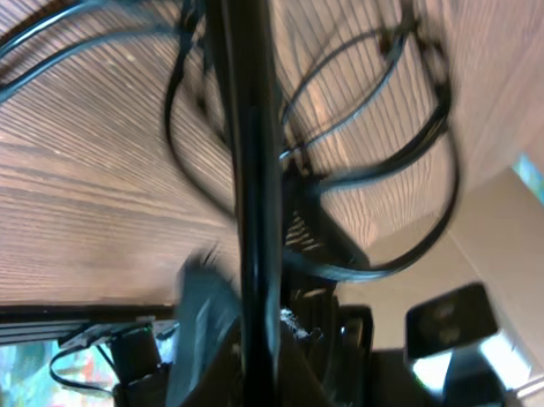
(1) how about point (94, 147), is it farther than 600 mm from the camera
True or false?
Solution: false
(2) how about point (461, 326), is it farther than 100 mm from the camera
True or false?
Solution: true
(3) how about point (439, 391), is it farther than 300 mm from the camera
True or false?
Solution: false
